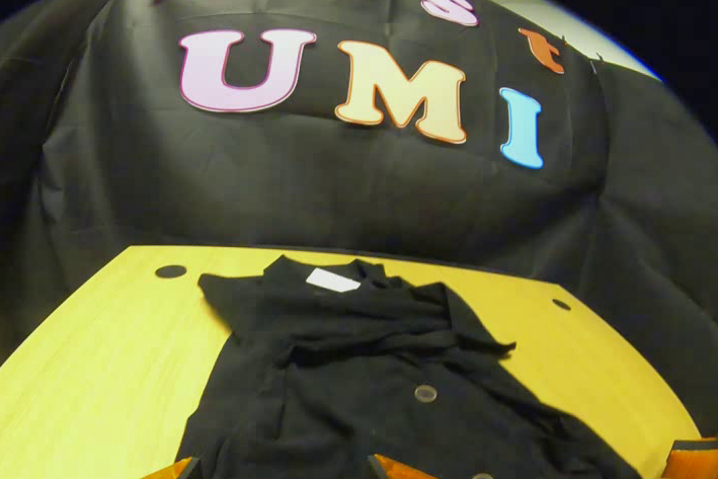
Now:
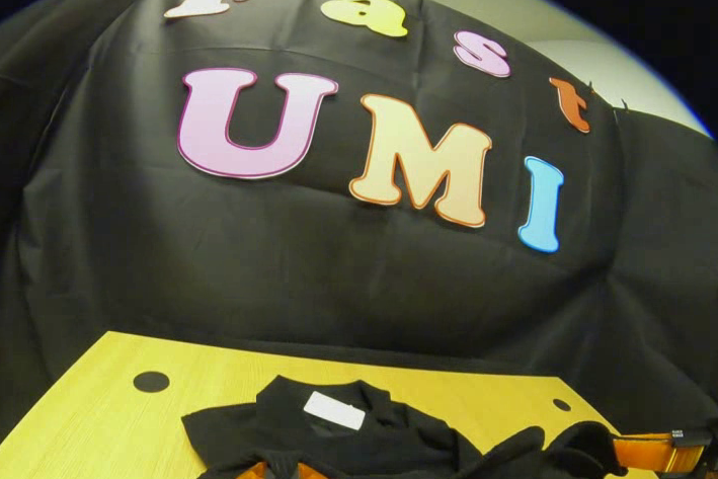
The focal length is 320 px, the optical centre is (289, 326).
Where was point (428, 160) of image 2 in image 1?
[405, 89]
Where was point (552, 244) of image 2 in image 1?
[536, 161]
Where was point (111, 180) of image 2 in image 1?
[124, 127]
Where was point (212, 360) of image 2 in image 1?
[225, 254]
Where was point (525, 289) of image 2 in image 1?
[515, 199]
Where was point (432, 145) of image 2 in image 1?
[408, 77]
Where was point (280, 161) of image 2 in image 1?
[272, 96]
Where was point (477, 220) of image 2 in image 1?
[458, 137]
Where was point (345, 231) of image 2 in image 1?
[337, 148]
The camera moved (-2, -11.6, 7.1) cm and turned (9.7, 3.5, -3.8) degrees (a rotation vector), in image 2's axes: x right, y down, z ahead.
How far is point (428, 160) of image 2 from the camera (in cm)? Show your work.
Match in image 1: (405, 89)
Lens distortion: too large to triangulate
Estimated depth ≈ 52.7 cm
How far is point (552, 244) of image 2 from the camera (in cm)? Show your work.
Match in image 1: (536, 161)
Lens distortion: too large to triangulate
Estimated depth ≈ 59.2 cm
